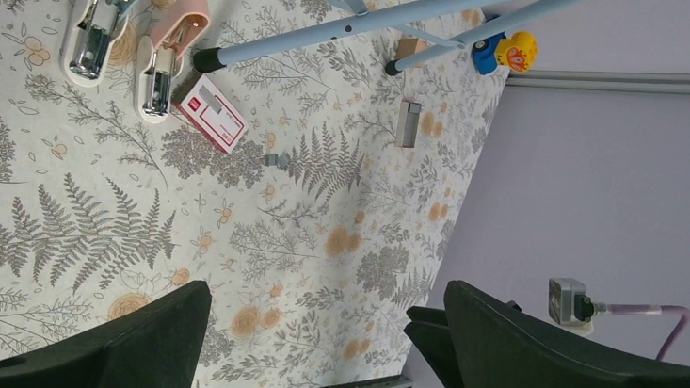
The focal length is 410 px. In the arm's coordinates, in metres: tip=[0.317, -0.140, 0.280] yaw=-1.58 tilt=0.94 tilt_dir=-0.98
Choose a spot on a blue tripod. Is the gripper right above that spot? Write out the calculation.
Blue tripod: at (212, 58)
Spot straight below the gripper: (75, 165)
Error right in the picture ≈ 0.115 m
Error up in the picture ≈ 0.077 m
Picture right, in the arm's axes = (cos(yaw), sin(yaw)) = (cos(-1.58), sin(-1.58)) = (-0.009, -1.000)
Picture up, in the arm's axes = (-sin(yaw), cos(yaw)) = (1.000, -0.009)
Move = error right × picture right + error up × picture up = 0.115 × (-0.009, -1.000) + 0.077 × (1.000, -0.009) = (0.076, -0.116) m
Goal = tip + move = (0.317, -0.140) + (0.076, -0.116) = (0.393, -0.256) m
Distance to move = √(0.076² + (-0.116)²) = 0.139 m
Lined up (within 0.02 m)? 0.139 ≥ 0.02, so no
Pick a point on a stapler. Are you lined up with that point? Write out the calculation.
Stapler: at (179, 28)
Spot straight below the gripper: (75, 165)
Error right in the picture ≈ 0.076 m
Error up in the picture ≈ 0.098 m
Picture right, in the arm's axes = (cos(yaw), sin(yaw)) = (cos(-1.58), sin(-1.58)) = (-0.009, -1.000)
Picture up, in the arm's axes = (-sin(yaw), cos(yaw)) = (1.000, -0.009)
Move = error right × picture right + error up × picture up = 0.076 × (-0.009, -1.000) + 0.098 × (1.000, -0.009) = (0.097, -0.077) m
Goal = tip + move = (0.317, -0.140) + (0.097, -0.077) = (0.414, -0.217) m
Distance to move = √(0.097² + (-0.077)²) = 0.124 m
Lined up (within 0.02 m)? 0.124 ≥ 0.02, so no
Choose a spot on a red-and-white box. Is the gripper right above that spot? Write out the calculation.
Red-and-white box: at (201, 103)
Spot straight below the gripper: (75, 165)
Error right in the picture ≈ 0.106 m
Error up in the picture ≈ 0.041 m
Picture right, in the arm's axes = (cos(yaw), sin(yaw)) = (cos(-1.58), sin(-1.58)) = (-0.009, -1.000)
Picture up, in the arm's axes = (-sin(yaw), cos(yaw)) = (1.000, -0.009)
Move = error right × picture right + error up × picture up = 0.106 × (-0.009, -1.000) + 0.041 × (1.000, -0.009) = (0.040, -0.106) m
Goal = tip + move = (0.317, -0.140) + (0.040, -0.106) = (0.357, -0.246) m
Distance to move = √(0.040² + (-0.106)²) = 0.113 m
Lined up (within 0.02 m)? 0.113 ≥ 0.02, so no
